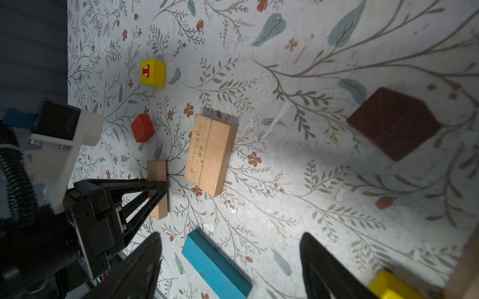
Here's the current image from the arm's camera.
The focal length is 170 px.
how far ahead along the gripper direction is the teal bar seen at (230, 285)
About 33 millimetres.
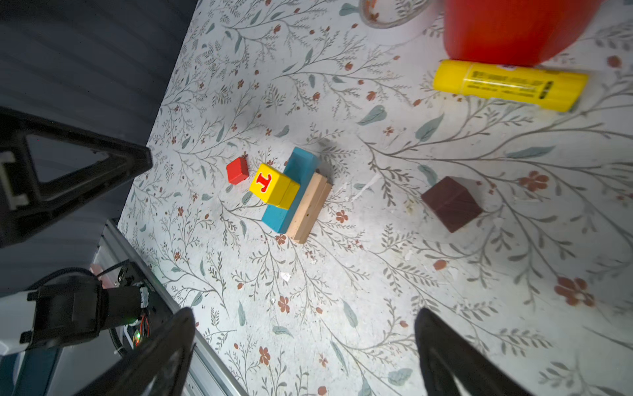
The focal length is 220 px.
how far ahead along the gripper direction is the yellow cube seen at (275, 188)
About 127 millimetres.
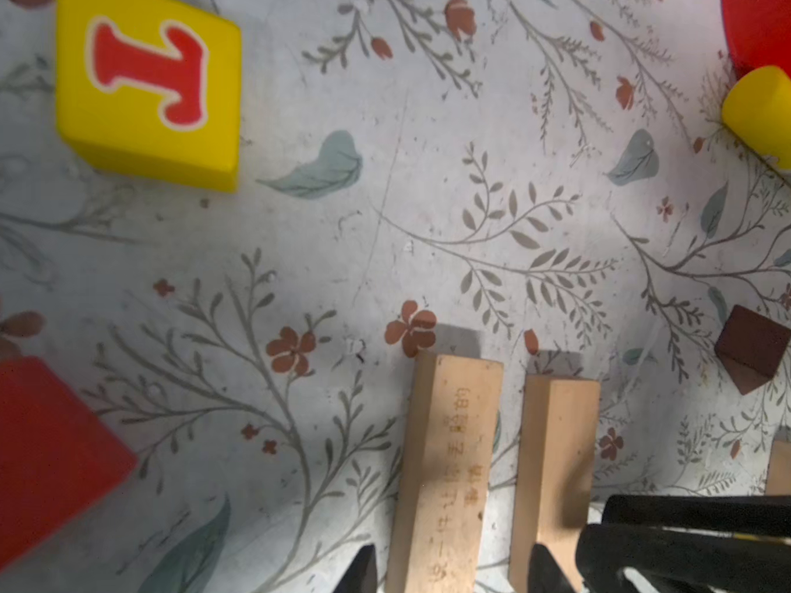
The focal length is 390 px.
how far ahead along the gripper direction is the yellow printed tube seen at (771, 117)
About 139 millimetres.
